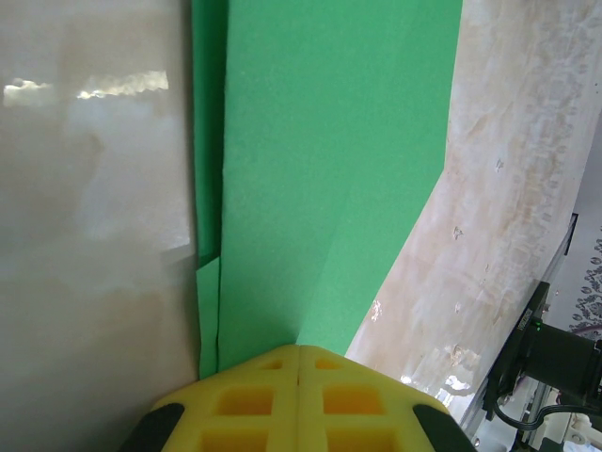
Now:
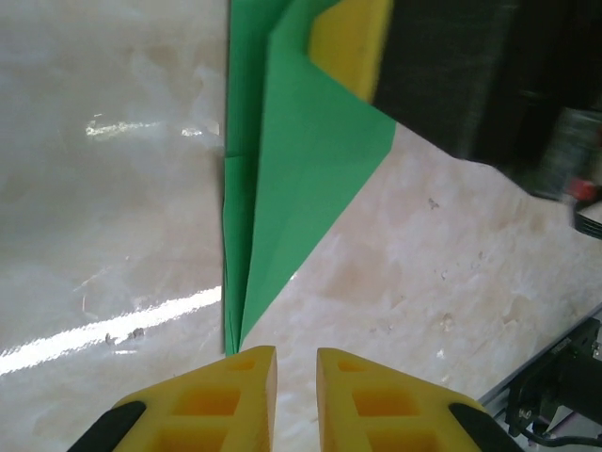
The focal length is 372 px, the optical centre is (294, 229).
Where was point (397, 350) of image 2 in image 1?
hidden
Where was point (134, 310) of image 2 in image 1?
out of view
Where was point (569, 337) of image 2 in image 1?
[529, 308]
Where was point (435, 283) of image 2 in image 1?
[451, 321]
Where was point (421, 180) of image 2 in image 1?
[451, 207]
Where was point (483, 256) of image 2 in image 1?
[488, 268]
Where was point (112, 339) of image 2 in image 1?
out of view
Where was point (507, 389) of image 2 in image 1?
[486, 380]
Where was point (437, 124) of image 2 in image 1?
moved
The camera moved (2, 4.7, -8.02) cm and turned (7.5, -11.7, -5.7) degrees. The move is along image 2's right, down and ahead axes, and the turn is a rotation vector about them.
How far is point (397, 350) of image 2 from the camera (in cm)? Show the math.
In image 1: hidden, so can't triangulate
Estimated depth ≈ 24.2 cm
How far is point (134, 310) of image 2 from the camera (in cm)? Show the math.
In image 1: out of view, so can't triangulate
Estimated depth ≈ 13.9 cm
